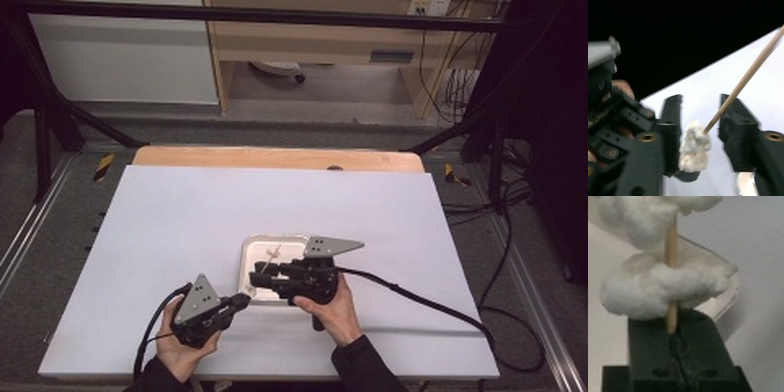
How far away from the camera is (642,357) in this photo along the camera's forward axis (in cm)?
8.2

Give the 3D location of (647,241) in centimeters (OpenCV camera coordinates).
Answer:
(-0.7, -0.9, 7.9)

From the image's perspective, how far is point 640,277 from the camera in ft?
0.27

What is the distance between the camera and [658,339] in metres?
0.09

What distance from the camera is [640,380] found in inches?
3.01

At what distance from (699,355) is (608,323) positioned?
14.4cm

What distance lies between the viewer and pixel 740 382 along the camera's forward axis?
77 mm

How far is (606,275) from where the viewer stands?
249mm

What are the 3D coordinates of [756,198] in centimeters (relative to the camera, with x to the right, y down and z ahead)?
(5.1, -7.0, 33.6)

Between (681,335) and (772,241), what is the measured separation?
0.22 metres

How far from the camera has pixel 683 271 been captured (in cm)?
8.2

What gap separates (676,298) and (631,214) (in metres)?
0.02

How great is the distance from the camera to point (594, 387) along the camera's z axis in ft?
0.62

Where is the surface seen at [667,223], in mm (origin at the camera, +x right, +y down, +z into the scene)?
(-4, -13, 78)

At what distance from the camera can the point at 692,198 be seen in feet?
0.27
